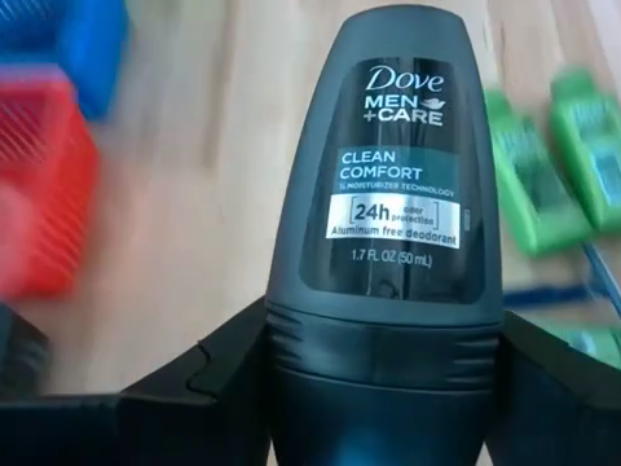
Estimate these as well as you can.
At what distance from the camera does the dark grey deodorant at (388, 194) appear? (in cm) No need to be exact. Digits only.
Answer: 8
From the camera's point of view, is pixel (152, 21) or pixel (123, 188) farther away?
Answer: pixel (152, 21)
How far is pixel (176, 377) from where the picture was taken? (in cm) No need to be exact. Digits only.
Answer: 6
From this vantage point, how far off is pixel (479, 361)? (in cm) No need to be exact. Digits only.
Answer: 7
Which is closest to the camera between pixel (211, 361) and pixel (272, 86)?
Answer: pixel (211, 361)
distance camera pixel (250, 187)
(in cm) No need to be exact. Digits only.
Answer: 25
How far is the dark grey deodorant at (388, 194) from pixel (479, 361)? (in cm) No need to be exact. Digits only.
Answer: 3
